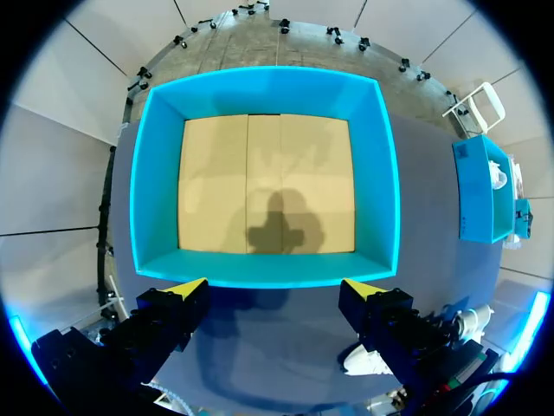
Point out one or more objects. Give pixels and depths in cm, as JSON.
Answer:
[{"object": "empty shoebox", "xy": [263, 80], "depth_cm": 22.9}]

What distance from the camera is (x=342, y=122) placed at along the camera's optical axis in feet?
1.108

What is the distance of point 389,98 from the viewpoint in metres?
1.124

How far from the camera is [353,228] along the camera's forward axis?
1.115 feet

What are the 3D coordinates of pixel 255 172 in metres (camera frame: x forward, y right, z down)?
(0.338, -0.037, -0.074)

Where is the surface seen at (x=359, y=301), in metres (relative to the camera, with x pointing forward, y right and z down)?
(0.077, 0.042, 0.044)

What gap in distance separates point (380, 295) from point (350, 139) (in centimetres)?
34.5

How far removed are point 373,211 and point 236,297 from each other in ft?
1.006

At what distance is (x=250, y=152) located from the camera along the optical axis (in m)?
0.338

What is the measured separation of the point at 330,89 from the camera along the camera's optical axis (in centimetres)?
24.3

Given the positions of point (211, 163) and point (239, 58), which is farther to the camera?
point (239, 58)

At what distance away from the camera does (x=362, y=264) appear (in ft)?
0.817

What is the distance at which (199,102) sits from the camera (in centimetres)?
27.5

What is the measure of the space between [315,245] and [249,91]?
302 millimetres

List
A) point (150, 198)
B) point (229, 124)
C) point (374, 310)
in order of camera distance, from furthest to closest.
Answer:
point (229, 124) > point (150, 198) > point (374, 310)

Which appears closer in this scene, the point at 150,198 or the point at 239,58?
the point at 150,198

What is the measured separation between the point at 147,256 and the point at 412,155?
1.936 feet

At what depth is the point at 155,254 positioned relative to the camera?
0.252 metres
